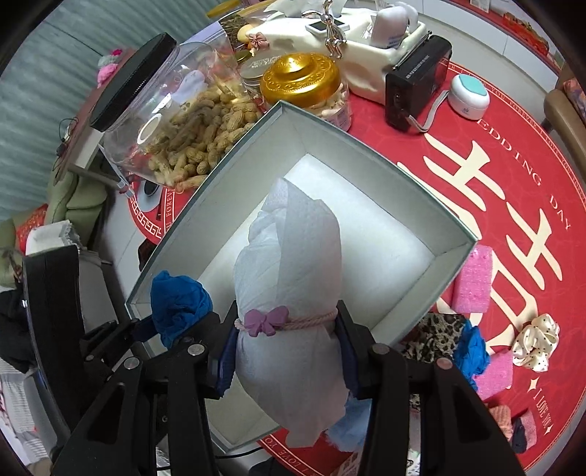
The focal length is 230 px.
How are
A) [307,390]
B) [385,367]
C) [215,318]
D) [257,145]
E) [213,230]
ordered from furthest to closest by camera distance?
[213,230], [257,145], [215,318], [307,390], [385,367]

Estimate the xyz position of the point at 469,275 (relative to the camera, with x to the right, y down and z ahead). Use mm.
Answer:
(182, 25, 170)

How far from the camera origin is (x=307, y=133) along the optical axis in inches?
8.15

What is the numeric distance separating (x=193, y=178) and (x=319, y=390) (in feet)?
0.74

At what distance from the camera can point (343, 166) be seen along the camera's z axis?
0.21m

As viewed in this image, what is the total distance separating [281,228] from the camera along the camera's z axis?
9.9cm

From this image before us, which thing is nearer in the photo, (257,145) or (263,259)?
(263,259)

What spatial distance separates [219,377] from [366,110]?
32.5 cm

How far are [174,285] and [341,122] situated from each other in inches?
9.53

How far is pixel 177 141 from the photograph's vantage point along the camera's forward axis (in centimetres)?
19.6

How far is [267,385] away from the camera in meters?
0.09

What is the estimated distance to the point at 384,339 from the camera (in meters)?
0.14

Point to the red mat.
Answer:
[505,205]

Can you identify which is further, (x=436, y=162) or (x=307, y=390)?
(x=436, y=162)

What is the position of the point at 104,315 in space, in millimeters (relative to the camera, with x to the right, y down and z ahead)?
(-851, 305, 764)

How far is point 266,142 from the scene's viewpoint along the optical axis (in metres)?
0.21

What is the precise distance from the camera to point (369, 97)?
24.1cm

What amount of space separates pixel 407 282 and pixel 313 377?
168mm
